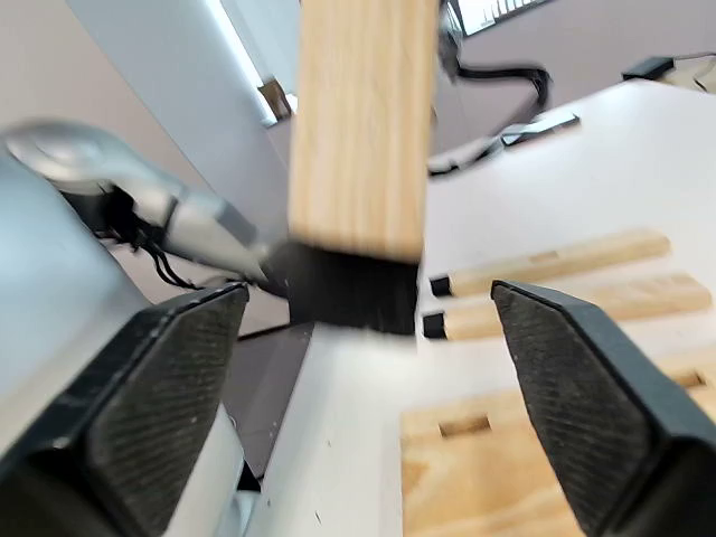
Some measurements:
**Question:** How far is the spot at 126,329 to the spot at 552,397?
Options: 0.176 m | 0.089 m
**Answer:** 0.089 m

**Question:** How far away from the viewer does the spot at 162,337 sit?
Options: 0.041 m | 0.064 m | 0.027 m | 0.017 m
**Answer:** 0.064 m

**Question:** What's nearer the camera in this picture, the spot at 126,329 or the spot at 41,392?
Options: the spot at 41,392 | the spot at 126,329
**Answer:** the spot at 126,329

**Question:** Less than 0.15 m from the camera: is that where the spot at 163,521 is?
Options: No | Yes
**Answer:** Yes

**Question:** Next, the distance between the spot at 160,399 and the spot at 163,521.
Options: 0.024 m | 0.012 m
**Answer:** 0.024 m

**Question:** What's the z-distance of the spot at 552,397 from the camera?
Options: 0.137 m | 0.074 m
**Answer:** 0.074 m

